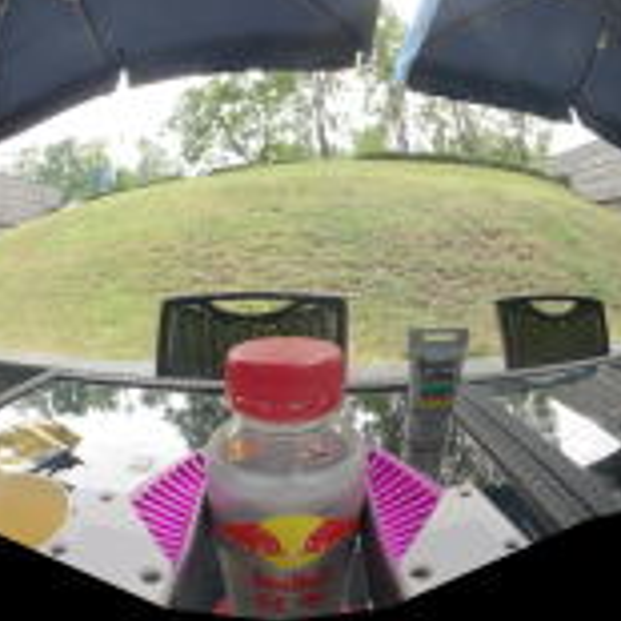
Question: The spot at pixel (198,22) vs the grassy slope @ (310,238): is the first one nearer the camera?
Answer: yes

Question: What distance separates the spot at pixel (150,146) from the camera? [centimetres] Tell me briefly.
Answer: Looking through the camera, the spot at pixel (150,146) is about 451.4 cm away.

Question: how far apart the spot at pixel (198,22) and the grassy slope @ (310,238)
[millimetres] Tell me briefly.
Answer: The distance of the spot at pixel (198,22) from the grassy slope @ (310,238) is about 2742 mm.

